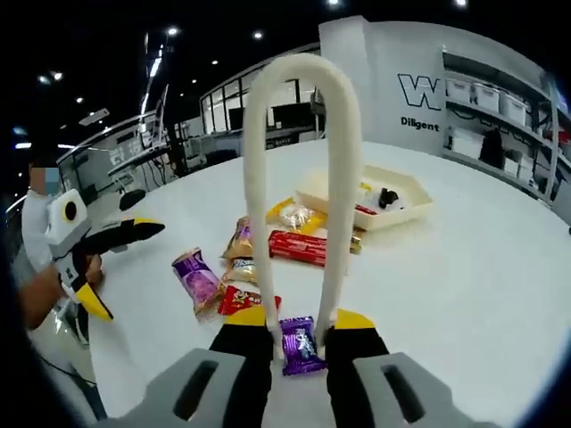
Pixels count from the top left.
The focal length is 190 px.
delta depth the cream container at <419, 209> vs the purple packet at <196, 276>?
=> 5.5 centimeters.
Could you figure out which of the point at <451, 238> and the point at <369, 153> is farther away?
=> The point at <369, 153>.
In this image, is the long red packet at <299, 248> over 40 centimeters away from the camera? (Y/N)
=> N.
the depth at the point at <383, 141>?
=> 222.8 centimeters.
